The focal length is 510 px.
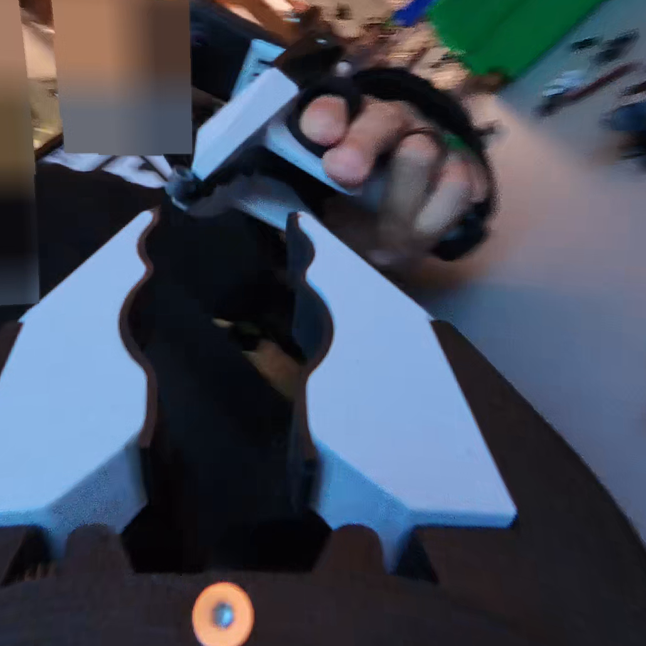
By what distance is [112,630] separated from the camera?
0.049 meters

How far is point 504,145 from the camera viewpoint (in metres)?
0.406

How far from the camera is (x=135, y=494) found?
0.072m

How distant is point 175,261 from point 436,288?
231mm

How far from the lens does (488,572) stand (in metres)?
0.064

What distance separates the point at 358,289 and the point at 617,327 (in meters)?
0.131

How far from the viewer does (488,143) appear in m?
0.437

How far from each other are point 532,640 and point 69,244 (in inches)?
14.44

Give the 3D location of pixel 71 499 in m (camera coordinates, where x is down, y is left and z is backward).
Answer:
(0.022, 0.032, -0.062)

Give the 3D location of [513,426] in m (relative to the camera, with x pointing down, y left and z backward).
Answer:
(0.014, -0.026, -0.082)

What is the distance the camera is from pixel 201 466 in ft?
1.007

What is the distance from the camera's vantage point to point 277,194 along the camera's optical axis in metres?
0.215

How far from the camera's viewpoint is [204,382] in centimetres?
35.2

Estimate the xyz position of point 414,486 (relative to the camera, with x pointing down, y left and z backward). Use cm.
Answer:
(2.1, -1.1, -7.1)

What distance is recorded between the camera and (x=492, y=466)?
2.98 inches
